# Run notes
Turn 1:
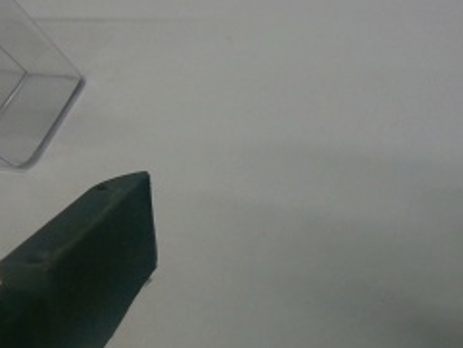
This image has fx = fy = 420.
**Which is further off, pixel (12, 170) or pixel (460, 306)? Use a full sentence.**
Of pixel (12, 170) and pixel (460, 306), the one farther from the camera is pixel (12, 170).

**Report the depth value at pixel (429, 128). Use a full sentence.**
From where the picture was taken, pixel (429, 128) is about 153 millimetres away.

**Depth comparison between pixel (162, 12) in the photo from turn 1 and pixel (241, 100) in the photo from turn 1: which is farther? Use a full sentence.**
Between pixel (162, 12) in the photo from turn 1 and pixel (241, 100) in the photo from turn 1, the object deeper in the scene is pixel (162, 12) in the photo from turn 1.

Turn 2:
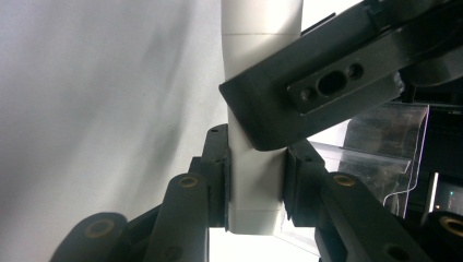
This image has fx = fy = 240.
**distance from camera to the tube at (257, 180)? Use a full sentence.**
In camera coordinates, the tube at (257, 180) has a depth of 87 millimetres.

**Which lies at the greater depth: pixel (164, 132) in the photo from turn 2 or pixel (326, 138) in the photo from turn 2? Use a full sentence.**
Of the pair pixel (164, 132) in the photo from turn 2 and pixel (326, 138) in the photo from turn 2, the one farther out is pixel (326, 138) in the photo from turn 2.

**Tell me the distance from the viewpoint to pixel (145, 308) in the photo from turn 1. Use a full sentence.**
As far as I can tell, pixel (145, 308) in the photo from turn 1 is 157 millimetres from the camera.

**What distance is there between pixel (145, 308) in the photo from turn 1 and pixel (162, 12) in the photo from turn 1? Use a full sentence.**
A straight line from pixel (145, 308) in the photo from turn 1 to pixel (162, 12) in the photo from turn 1 would be 170 millimetres long.

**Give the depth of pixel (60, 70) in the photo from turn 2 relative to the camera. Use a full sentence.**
Relative to the camera, pixel (60, 70) in the photo from turn 2 sits at a depth of 78 millimetres.

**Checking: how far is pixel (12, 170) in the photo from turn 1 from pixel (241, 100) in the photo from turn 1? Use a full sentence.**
Between pixel (12, 170) in the photo from turn 1 and pixel (241, 100) in the photo from turn 1, the distance is 119 millimetres.

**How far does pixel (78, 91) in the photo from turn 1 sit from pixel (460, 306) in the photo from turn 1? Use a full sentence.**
The real-world distance between pixel (460, 306) in the photo from turn 1 and pixel (78, 91) in the photo from turn 1 is approximately 209 millimetres.

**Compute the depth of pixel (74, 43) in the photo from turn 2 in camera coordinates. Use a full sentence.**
The estimated depth of pixel (74, 43) in the photo from turn 2 from the camera is 80 millimetres.

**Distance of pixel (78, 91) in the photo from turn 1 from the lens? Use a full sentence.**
Pixel (78, 91) in the photo from turn 1 lies at roughly 237 millimetres from the camera.

